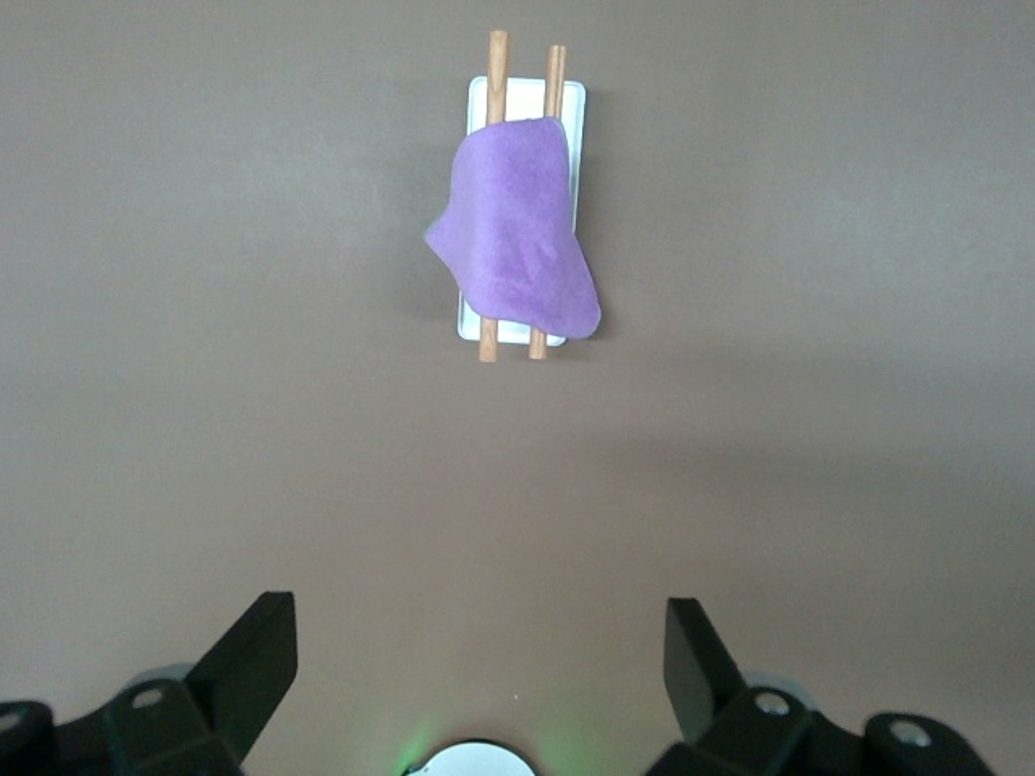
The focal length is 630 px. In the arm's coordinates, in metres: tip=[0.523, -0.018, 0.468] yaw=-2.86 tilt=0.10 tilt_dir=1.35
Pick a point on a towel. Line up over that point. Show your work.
Towel: pixel (505, 241)
Where the gripper would land: (534, 375)
Error right in the picture: about -0.016 m
Error up in the picture: about 0.121 m
Picture right, in the arm's axes = (cos(yaw), sin(yaw)) = (cos(-2.86), sin(-2.86)) = (-0.961, -0.278)
Picture up, in the arm's axes = (-sin(yaw), cos(yaw)) = (0.278, -0.961)
Move = error right * picture right + error up * picture up = -0.016 * (-0.961, -0.278) + 0.121 * (0.278, -0.961) = (0.049, -0.112) m
Goal = tip + move = (0.523, -0.018) + (0.049, -0.112) = (0.572, -0.130) m
Length of the move = sqrt(0.049^2 + (-0.112)^2) = 0.122 m
Already lined up (within 0.02 m)? 0.122 >= 0.02, so no
